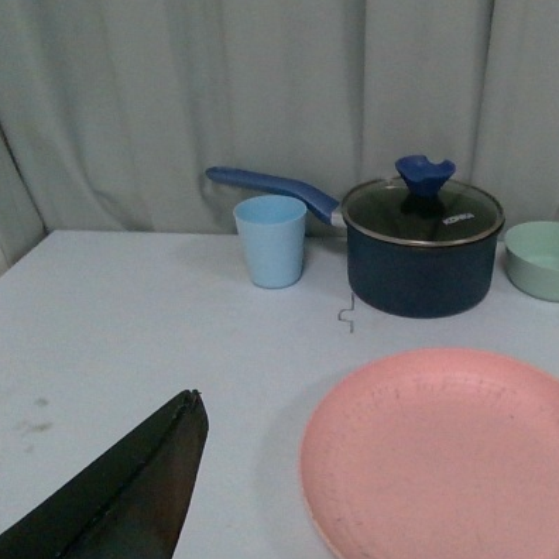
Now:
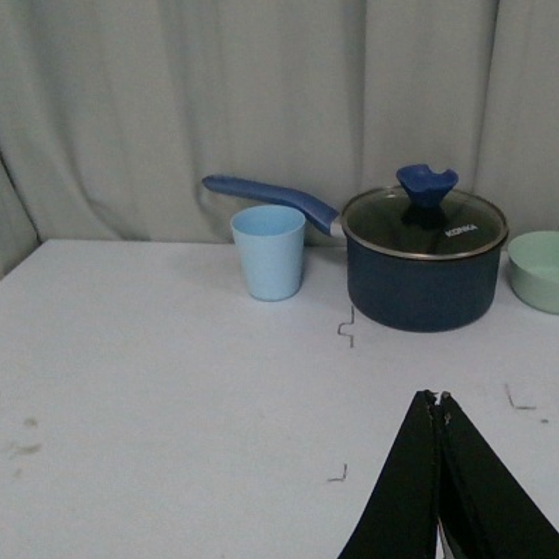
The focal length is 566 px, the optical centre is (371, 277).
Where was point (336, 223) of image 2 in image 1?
[337, 213]
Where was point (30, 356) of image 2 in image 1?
[39, 341]
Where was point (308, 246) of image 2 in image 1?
[309, 235]
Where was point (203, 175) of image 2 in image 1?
[207, 167]
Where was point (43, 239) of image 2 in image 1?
[49, 230]
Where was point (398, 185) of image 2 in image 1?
[397, 176]
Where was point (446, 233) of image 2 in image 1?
[444, 221]
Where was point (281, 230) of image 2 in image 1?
[283, 220]
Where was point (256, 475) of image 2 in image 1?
[259, 452]
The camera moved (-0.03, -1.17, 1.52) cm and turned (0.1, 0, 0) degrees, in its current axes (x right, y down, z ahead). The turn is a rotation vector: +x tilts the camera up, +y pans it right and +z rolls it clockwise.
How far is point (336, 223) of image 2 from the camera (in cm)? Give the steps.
In image 1: (337, 213)
Lens distortion: small
With the camera's turn undone = (337, 213) rotated by (-0.1, 0, 0) degrees = (337, 214)
Disparity in y = 214 - 223 = -9 px, too small to triangulate
Estimated depth ≈ 60.2 cm
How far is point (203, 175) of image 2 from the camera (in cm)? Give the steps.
In image 1: (207, 167)
Lens distortion: small
With the camera's turn undone = (207, 167) rotated by (-0.1, 0, 0) degrees = (207, 168)
Disparity in y = 168 - 175 = -7 px, too small to triangulate
Estimated depth ≈ 64.6 cm
